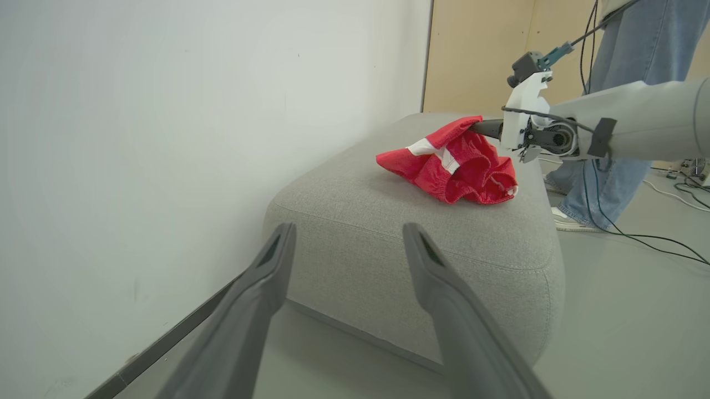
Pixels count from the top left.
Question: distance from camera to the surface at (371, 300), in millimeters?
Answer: 498 millimeters

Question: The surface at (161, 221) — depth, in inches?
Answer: 23.1 inches

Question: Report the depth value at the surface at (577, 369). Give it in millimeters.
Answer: 592 millimeters

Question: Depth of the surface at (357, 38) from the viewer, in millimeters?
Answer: 1078 millimeters

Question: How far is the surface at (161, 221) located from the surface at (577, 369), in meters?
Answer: 1.000 meters

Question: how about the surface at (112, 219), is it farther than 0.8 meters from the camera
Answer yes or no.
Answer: no

